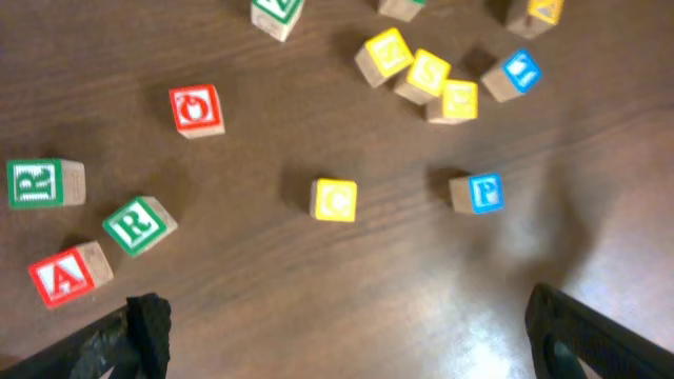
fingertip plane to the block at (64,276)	0.101 metres
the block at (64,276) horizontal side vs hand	left
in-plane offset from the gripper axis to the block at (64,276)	0.177 metres left and 0.075 metres down
